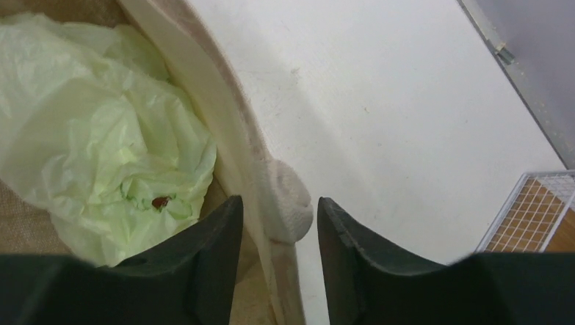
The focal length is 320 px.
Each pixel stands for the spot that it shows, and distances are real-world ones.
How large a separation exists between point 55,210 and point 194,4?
28.6cm

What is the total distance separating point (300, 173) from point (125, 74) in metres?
0.228

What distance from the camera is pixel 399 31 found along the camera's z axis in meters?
0.434

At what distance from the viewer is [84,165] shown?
0.240m

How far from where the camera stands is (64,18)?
25.9 centimetres

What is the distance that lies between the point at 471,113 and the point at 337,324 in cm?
43.8

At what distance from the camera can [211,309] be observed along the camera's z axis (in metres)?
0.081

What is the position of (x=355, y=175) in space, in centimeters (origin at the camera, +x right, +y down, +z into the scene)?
(8.6, 1.7, 40.8)

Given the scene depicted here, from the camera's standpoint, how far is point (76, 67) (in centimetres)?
20.6

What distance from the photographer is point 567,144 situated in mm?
460

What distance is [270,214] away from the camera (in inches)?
5.62

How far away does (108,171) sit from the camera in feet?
0.788

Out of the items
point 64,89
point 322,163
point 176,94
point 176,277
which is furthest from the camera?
point 322,163

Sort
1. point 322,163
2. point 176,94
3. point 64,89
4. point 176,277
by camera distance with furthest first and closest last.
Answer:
point 322,163, point 176,94, point 64,89, point 176,277

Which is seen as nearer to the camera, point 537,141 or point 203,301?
point 203,301

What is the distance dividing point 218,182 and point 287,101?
141 millimetres

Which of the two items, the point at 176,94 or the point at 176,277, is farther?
the point at 176,94

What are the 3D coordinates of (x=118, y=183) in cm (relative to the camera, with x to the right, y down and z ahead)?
(-13.2, 1.7, 24.7)

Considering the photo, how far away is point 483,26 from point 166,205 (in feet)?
1.612

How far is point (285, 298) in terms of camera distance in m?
0.143

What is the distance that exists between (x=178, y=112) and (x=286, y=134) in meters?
0.158

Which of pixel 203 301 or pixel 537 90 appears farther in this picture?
pixel 537 90

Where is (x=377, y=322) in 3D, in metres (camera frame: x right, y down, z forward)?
(0.017, 0.029, 0.058)
